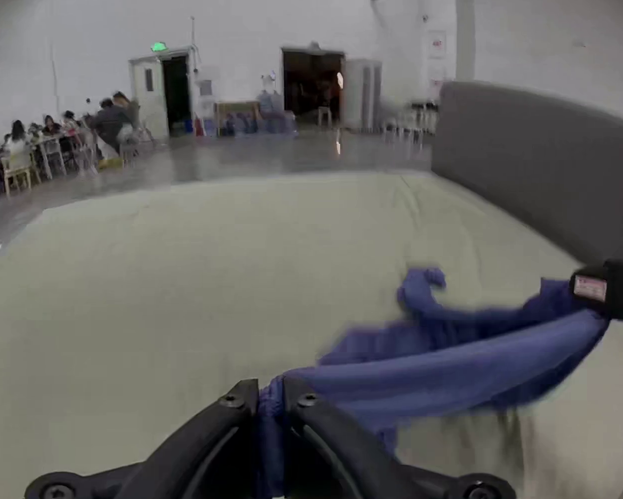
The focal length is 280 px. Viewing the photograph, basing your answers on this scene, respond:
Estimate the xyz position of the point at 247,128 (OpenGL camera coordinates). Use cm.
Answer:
(-131.9, 265.2, -575.0)

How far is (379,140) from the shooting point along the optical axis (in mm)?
5644

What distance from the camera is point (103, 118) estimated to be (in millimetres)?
3242

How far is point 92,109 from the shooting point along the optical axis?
4.667m

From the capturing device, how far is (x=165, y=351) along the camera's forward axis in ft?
1.305

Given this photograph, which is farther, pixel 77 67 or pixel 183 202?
pixel 77 67

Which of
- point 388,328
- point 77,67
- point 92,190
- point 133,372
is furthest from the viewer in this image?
point 77,67

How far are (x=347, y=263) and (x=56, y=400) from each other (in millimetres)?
633

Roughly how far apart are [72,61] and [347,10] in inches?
262.81

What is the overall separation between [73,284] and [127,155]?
4.568 meters

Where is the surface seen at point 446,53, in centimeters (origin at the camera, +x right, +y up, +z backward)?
(373.0, 505.6, -587.2)

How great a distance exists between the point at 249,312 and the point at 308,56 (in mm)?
7371

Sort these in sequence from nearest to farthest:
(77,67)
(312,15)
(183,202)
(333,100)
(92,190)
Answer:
(183,202), (92,190), (77,67), (312,15), (333,100)

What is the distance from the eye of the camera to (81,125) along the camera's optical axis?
3266 millimetres

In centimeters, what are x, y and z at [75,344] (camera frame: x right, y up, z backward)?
(-41.7, -17.3, -37.0)

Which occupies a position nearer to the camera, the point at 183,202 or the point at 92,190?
the point at 183,202

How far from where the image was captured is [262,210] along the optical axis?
89.5cm

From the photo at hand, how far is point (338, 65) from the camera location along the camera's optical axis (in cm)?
640.7

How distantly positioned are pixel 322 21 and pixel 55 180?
669.8 cm

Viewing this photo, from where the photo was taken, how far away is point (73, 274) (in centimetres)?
54.2

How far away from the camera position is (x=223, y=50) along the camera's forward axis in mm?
5201

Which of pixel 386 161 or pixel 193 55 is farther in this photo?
pixel 193 55

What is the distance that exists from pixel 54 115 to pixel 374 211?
297.08 inches
